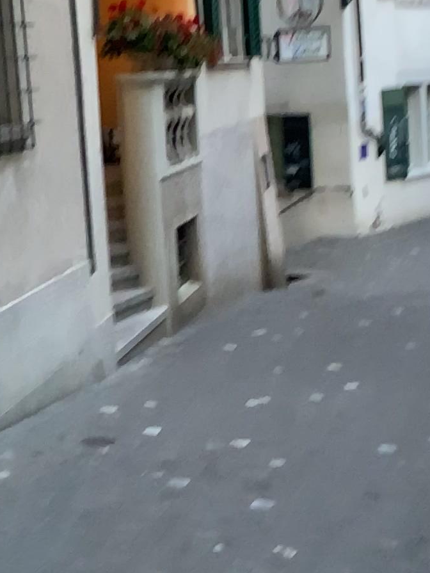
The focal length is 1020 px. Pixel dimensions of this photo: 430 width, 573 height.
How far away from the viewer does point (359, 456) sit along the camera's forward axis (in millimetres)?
5142

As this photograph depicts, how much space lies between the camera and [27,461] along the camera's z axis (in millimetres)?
4943

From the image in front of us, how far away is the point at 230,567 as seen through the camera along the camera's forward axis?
3.74 meters

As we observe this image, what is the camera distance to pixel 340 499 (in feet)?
14.9
